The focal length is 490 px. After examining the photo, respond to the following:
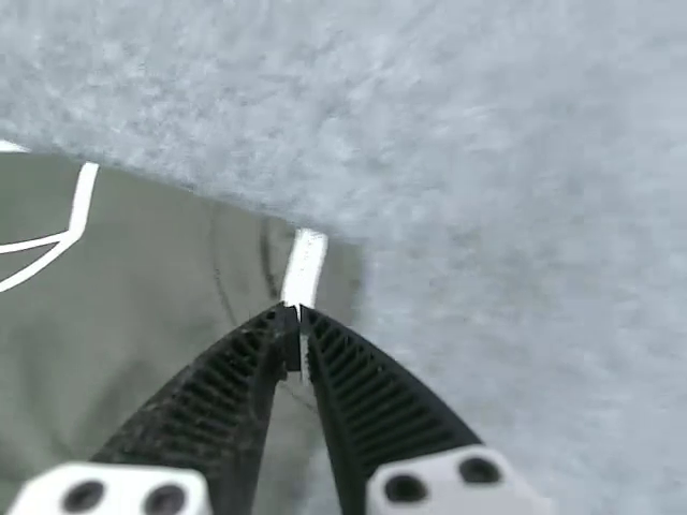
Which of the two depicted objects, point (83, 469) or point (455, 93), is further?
point (455, 93)

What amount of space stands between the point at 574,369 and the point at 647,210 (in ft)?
0.292

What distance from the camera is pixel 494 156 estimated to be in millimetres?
232

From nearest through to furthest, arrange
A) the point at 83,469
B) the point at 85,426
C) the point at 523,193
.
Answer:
the point at 83,469 → the point at 85,426 → the point at 523,193

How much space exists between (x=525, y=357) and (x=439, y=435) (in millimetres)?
173

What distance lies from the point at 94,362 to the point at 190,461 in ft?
0.460

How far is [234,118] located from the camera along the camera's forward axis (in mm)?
210

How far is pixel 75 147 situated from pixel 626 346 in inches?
10.87

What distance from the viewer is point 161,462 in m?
0.079

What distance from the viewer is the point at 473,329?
236 millimetres

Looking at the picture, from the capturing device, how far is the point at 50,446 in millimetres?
195

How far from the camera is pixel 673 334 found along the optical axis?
25.7cm

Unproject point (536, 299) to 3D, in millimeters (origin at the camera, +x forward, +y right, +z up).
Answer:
(241, 98, -24)

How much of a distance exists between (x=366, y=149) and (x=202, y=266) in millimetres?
89

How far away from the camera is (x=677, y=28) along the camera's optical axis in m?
0.245

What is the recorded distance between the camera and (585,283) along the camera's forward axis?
24.6 centimetres

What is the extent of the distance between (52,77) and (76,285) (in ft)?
0.277

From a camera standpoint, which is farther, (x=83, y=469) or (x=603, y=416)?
(x=603, y=416)

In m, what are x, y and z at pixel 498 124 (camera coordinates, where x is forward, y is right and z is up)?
(0.231, 0.076, 0.060)

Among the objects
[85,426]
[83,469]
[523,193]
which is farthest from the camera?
[523,193]

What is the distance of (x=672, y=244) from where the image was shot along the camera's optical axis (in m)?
0.253

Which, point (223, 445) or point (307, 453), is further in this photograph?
point (307, 453)

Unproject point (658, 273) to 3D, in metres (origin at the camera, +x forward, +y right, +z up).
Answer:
(0.252, 0.166, -0.011)
